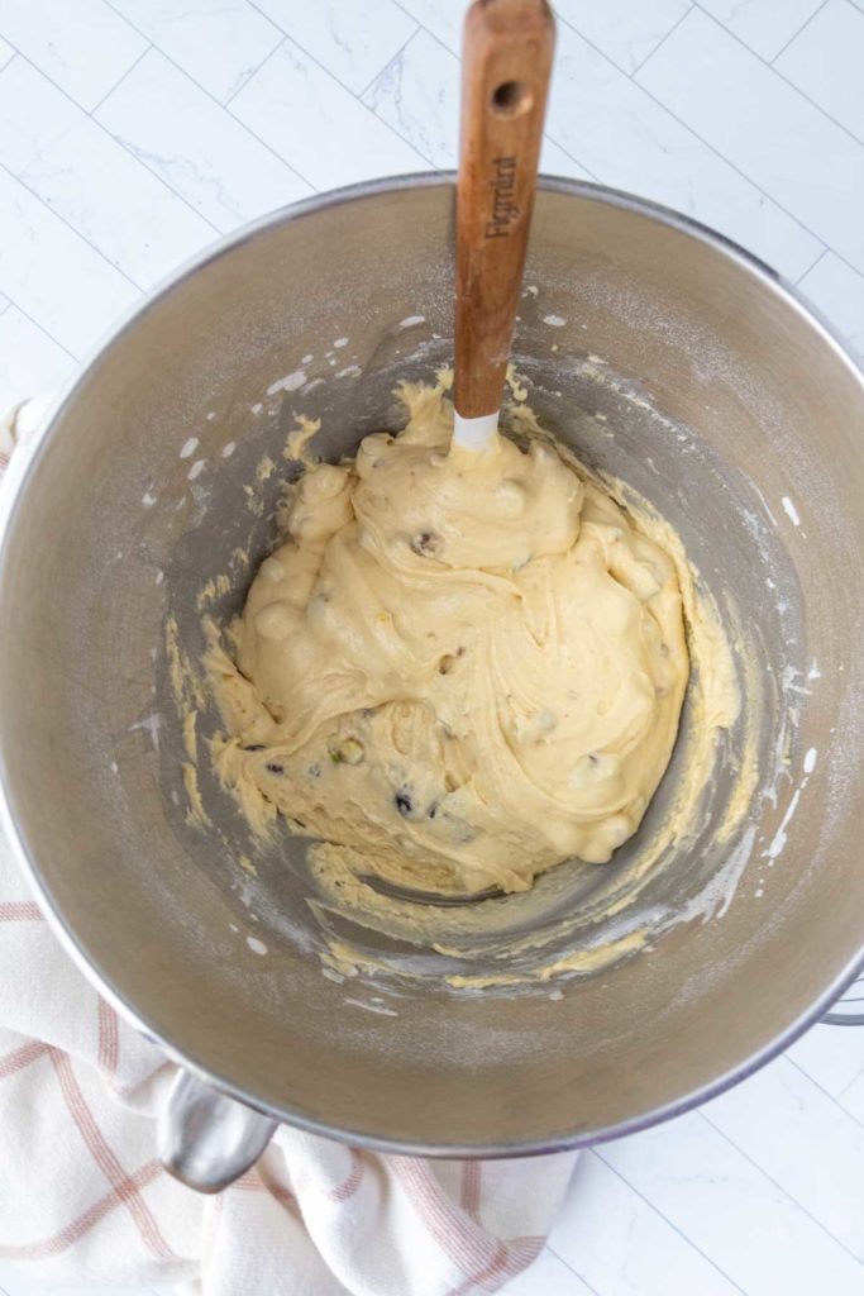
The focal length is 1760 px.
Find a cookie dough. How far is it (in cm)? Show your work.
Pixel: (453, 662)
Opposite edges: (220, 705), (679, 619)
Size in the image = √((679 − 220)² + (705 − 619)²) = 467 px
True size ≈ 14.0 cm
Depth = focal length × true size ÷ size in the image = 1760 × 14.0 ÷ 467 = 52.8 cm
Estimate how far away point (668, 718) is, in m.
0.534
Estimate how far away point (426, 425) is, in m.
0.520
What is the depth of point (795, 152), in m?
0.570
